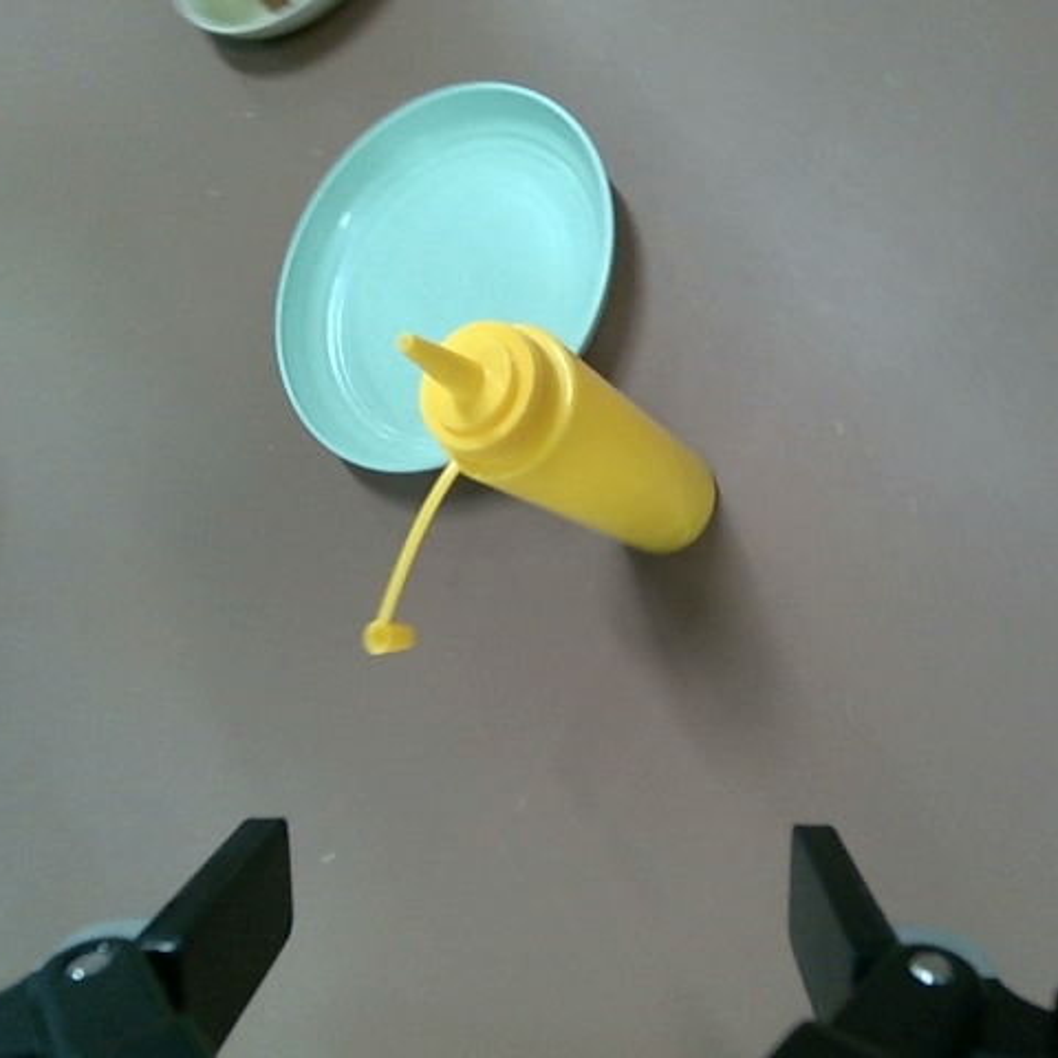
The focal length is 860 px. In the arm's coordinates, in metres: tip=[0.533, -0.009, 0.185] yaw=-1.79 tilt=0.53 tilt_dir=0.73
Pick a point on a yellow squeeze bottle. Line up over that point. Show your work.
Yellow squeeze bottle: at (523, 417)
Spot straight below the gripper: (776, 762)
Gap right in the picture ≈ -0.027 m
Gap up in the picture ≈ 0.100 m
Picture right, in the arm's axes = (cos(yaw), sin(yaw)) = (cos(-1.79), sin(-1.79)) = (-0.217, -0.976)
Picture up, in the arm's axes = (-sin(yaw), cos(yaw)) = (0.976, -0.217)
Move = gap right × picture right + gap up × picture up = -0.027 × (-0.217, -0.976) + 0.100 × (0.976, -0.217) = (0.103, 0.005) m
New position = tip + move = (0.533, -0.009) + (0.103, 0.005) = (0.636, -0.004) m
Distance to move = √(0.103² + 0.005²) = 0.103 m
Lined up to begin with (within 0.02 m)? 0.103 ≥ 0.02, so no
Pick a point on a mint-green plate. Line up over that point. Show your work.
Mint-green plate: at (463, 210)
Spot straight below the gripper: (776, 762)
Gap right in the picture ≈ -0.146 m
Gap up in the picture ≈ 0.271 m
Picture right, in the arm's axes = (cos(yaw), sin(yaw)) = (cos(-1.79), sin(-1.79)) = (-0.217, -0.976)
Picture up, in the arm's axes = (-sin(yaw), cos(yaw)) = (0.976, -0.217)
Move = gap right × picture right + gap up × picture up = -0.146 × (-0.217, -0.976) + 0.271 × (0.976, -0.217) = (0.296, 0.084) m
New position = tip + move = (0.533, -0.009) + (0.296, 0.084) = (0.829, 0.075) m
Distance to move = √(0.296² + 0.084²) = 0.308 m
Lined up to begin with (within 0.02 m)? 0.308 ≥ 0.02, so no
